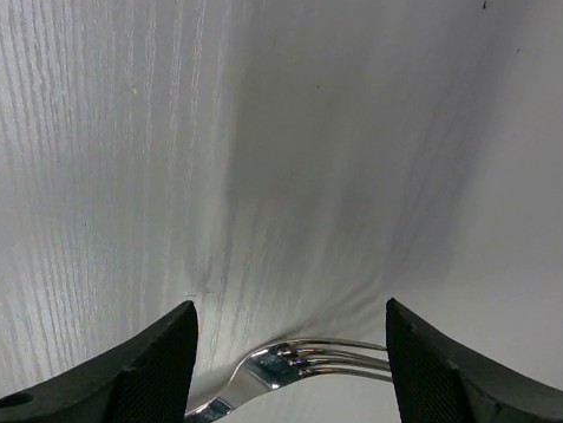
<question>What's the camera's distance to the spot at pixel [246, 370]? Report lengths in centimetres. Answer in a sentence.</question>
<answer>The distance between the lens and the spot at pixel [246, 370] is 17.7 cm.</answer>
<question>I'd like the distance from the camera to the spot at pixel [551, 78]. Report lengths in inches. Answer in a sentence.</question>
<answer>The spot at pixel [551, 78] lies at roughly 4.7 in from the camera.</answer>
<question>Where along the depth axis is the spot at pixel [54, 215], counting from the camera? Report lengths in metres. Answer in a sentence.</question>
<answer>From the lens, the spot at pixel [54, 215] is about 0.136 m away.</answer>
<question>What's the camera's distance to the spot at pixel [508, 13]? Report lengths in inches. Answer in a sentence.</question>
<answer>The spot at pixel [508, 13] appears at a camera distance of 4.3 in.</answer>
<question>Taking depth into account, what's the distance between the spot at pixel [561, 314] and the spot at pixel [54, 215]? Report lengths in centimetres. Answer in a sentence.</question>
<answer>The straight-line distance between the spot at pixel [561, 314] and the spot at pixel [54, 215] is 17.9 cm.</answer>
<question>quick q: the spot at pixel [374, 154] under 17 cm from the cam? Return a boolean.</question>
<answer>true</answer>
